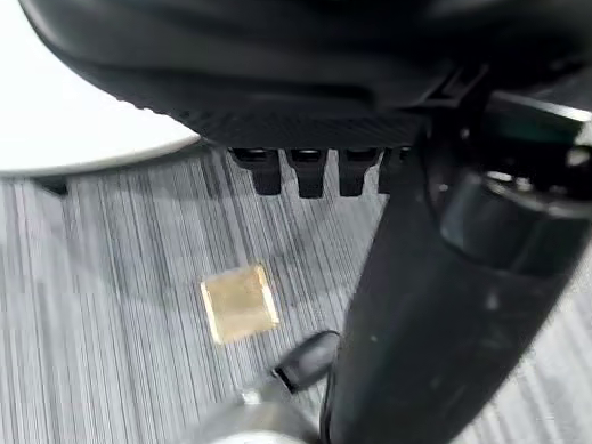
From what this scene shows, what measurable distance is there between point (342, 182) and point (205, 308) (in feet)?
1.81

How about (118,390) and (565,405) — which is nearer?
(565,405)

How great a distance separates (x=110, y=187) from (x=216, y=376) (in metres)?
0.42

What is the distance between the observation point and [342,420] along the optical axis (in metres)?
0.08

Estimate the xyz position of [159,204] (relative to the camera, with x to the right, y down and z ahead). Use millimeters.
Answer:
(-259, -31, 701)

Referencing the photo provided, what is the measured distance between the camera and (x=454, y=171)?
1.79 inches

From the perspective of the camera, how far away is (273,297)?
2.013 feet

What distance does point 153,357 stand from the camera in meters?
0.62

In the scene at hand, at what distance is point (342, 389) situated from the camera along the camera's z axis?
0.07m

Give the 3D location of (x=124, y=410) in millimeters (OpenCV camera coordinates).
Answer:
(-290, 322, 602)

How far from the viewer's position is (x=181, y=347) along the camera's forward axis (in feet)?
2.02

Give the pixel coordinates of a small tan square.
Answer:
(238,303)

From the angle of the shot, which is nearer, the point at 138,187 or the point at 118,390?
the point at 118,390

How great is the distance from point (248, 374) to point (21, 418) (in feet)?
1.33

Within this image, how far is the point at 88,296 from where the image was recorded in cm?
67.0

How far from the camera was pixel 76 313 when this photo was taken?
2.178 feet

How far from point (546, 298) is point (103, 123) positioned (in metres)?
0.32

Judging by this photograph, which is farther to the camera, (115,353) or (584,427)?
(115,353)
